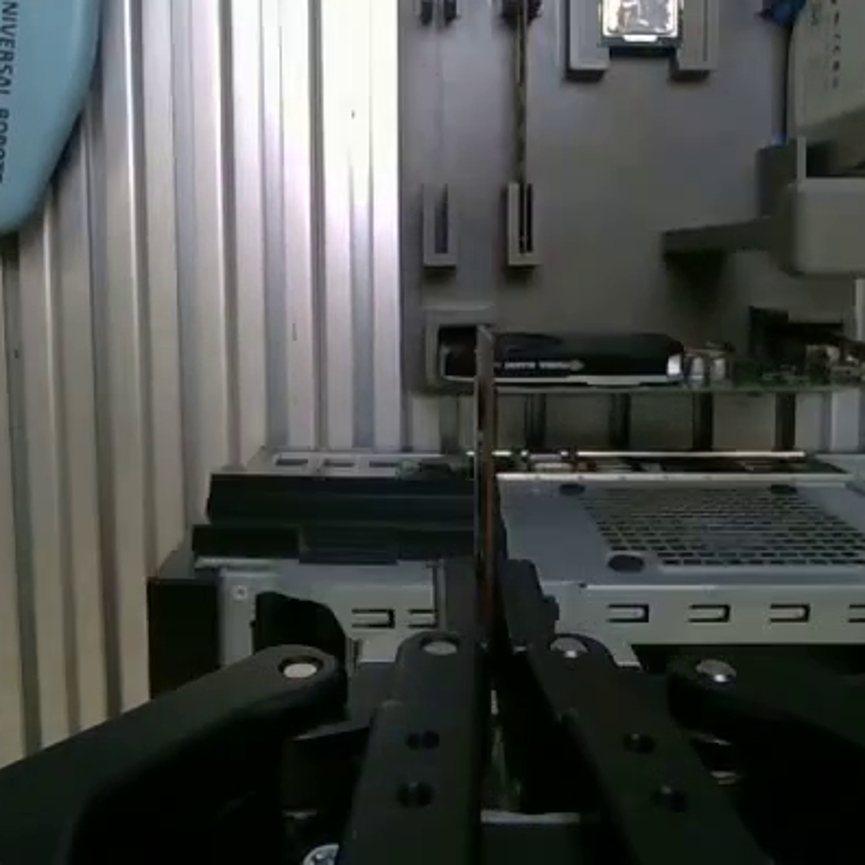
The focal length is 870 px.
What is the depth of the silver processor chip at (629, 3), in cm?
37.4
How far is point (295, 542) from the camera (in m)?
0.246
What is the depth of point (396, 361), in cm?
39.5
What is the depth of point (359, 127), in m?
0.385
